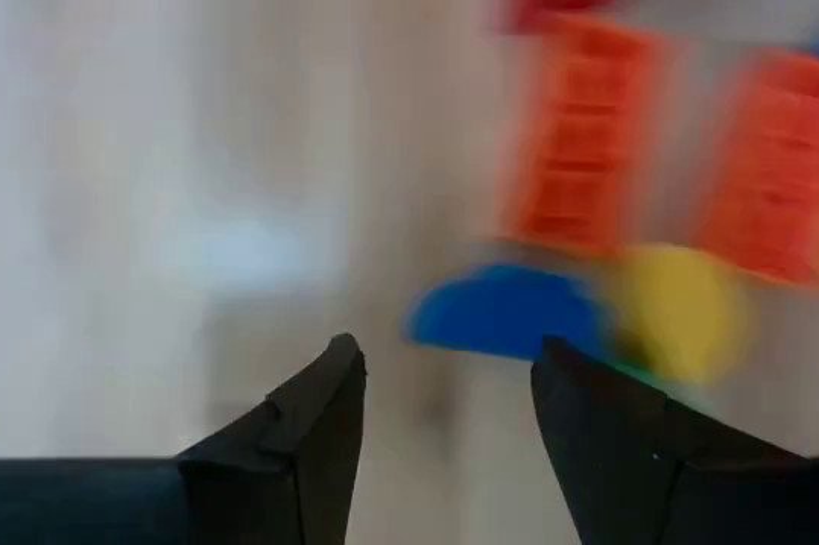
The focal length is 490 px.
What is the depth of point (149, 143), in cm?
14.7
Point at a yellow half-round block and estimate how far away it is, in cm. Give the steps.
Position in the image: (681, 307)
Edge pixels: (682, 248), (682, 380)
Size in pixels = 380 - 248 = 132 px
True size ≈ 3.5 cm
Distance from the camera = focal length · true size / size in pixels = 490 · 3.5 / 132 = 13.0 cm
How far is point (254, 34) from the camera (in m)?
0.15
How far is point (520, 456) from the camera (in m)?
0.16
